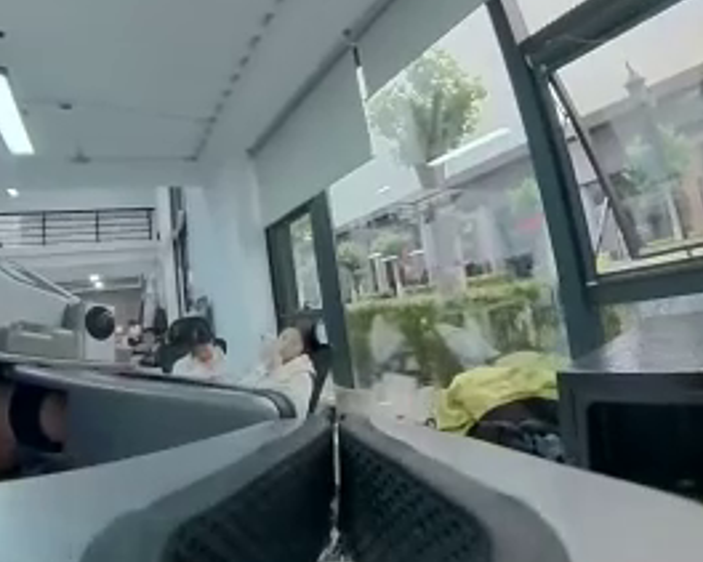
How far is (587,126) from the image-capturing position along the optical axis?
120.7cm

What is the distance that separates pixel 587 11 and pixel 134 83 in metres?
2.763

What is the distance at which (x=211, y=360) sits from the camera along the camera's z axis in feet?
8.736

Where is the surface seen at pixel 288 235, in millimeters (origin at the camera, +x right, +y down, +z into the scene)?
(-493, -351, 3128)

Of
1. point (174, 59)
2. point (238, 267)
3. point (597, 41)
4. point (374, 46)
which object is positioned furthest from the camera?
point (238, 267)

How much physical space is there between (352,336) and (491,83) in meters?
1.673

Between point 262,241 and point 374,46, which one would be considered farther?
point 262,241

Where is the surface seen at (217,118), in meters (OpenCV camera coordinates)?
(-1.150, -1.368, 3.133)

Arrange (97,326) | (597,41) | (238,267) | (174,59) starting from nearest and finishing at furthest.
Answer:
(97,326)
(597,41)
(174,59)
(238,267)

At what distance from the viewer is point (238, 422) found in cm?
12.3

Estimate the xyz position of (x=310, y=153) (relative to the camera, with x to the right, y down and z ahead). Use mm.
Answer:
(-260, -805, 2445)

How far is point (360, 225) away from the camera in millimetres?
2339

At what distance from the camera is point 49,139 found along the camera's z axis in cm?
279.4

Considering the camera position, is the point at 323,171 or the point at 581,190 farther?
the point at 323,171

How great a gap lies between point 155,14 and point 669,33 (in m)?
2.384

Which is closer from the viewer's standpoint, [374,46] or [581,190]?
[581,190]

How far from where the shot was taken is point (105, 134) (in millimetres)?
2983

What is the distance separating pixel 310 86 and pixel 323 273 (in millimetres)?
1209

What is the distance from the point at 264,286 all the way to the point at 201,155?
1.604 m

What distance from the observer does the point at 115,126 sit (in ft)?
9.532

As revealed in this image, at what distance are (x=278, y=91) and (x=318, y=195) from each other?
0.749 meters

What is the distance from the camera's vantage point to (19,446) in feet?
0.414

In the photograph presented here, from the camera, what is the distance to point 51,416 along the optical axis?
0.124 m
